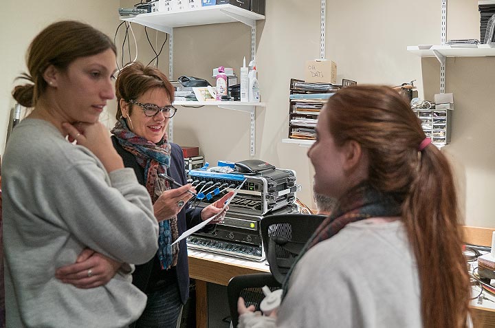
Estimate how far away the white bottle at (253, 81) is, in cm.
294.1
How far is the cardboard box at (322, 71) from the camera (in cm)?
270.9
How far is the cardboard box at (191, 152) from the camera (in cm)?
326.6
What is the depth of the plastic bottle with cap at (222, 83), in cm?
295.9
